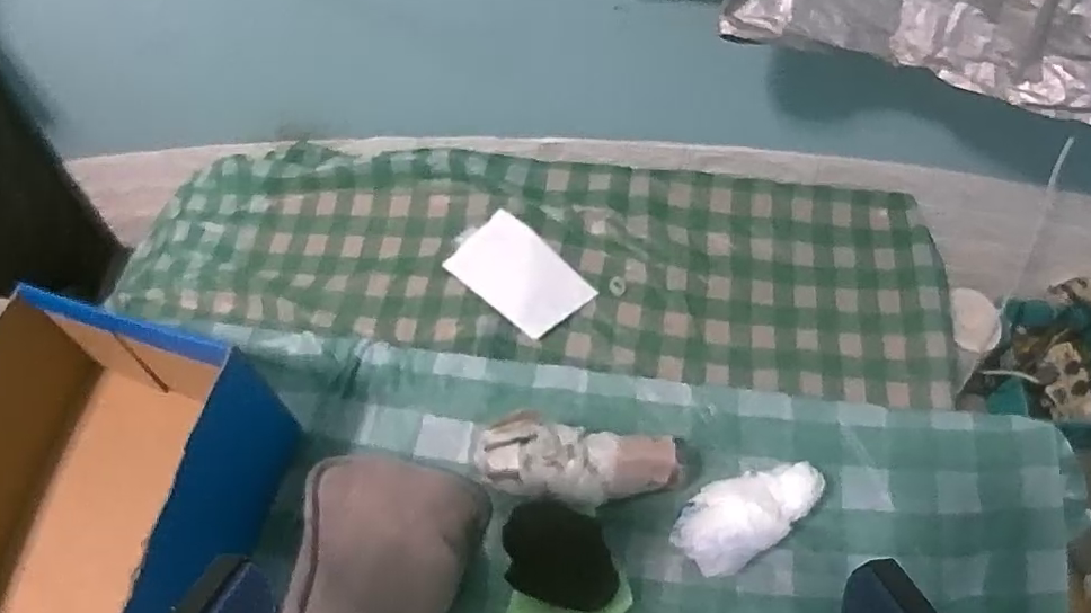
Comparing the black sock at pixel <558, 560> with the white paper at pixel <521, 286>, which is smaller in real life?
the black sock

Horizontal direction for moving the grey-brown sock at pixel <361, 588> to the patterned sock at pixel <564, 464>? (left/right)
right

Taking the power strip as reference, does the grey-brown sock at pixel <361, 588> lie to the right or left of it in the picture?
left

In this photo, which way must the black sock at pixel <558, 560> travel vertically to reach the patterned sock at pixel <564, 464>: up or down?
up

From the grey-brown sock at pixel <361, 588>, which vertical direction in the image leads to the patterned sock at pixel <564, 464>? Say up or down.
up

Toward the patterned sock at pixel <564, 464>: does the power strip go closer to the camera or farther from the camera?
closer

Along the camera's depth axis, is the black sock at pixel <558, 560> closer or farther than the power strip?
closer

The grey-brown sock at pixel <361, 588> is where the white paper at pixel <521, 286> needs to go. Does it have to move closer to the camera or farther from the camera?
closer

